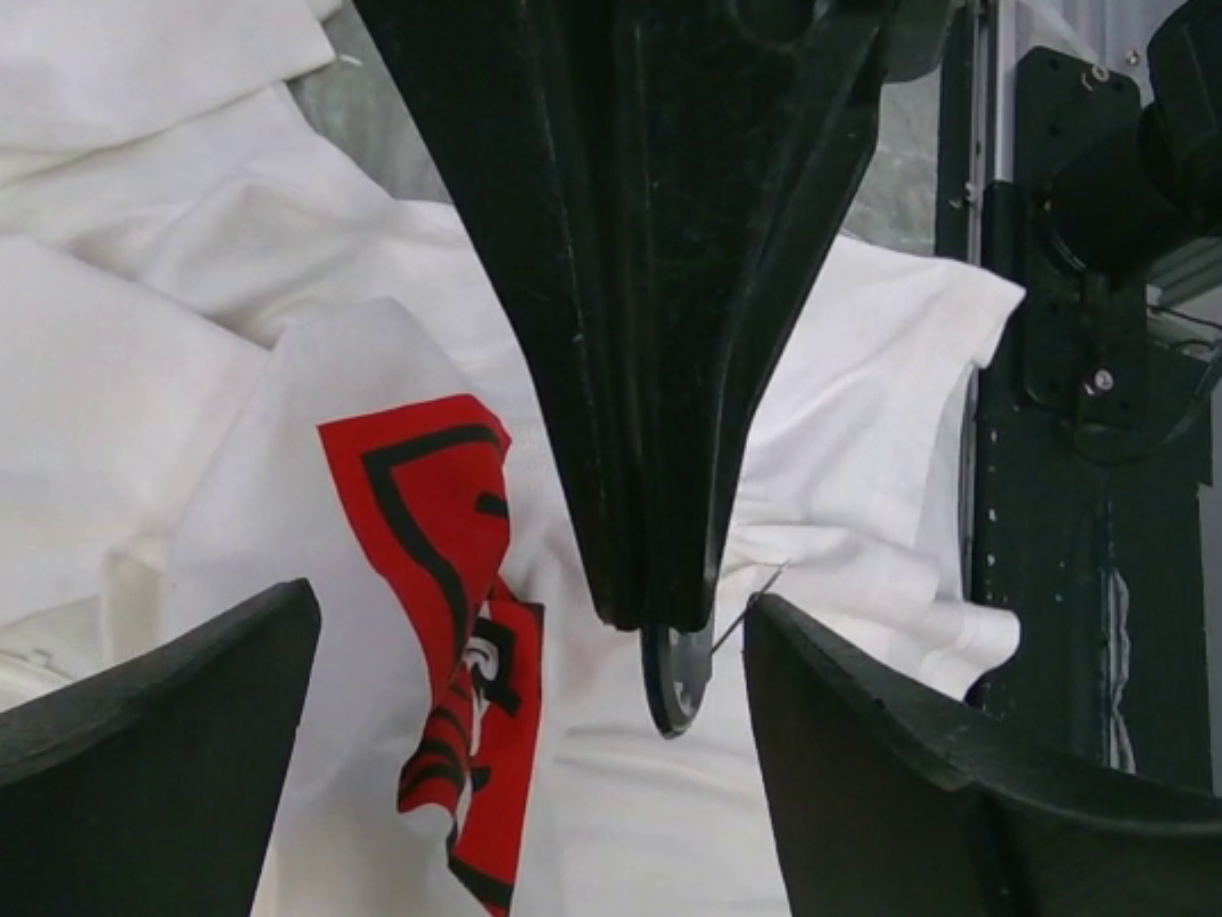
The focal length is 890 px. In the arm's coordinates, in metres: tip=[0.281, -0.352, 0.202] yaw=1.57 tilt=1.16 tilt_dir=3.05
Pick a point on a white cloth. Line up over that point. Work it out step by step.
White cloth: pixel (96, 215)
Spot straight below the gripper: (526, 612)
Gap right in the picture ≈ -0.134 m
Gap up in the picture ≈ 0.164 m
Picture right, in the arm's axes = (cos(yaw), sin(yaw)) = (cos(1.57), sin(1.57)) = (0.001, 1.000)
Picture up, in the arm's axes = (-sin(yaw), cos(yaw)) = (-1.000, 0.001)
Move = gap right × picture right + gap up × picture up = -0.134 × (0.001, 1.000) + 0.164 × (-1.000, 0.001) = (-0.164, -0.134) m
Goal = tip + move = (0.281, -0.352) + (-0.164, -0.134) = (0.117, -0.486) m
Length of the move = √((-0.164)² + (-0.134)²) = 0.212 m
Lined up to begin with (within 0.02 m)? 0.212 ≥ 0.02, so no
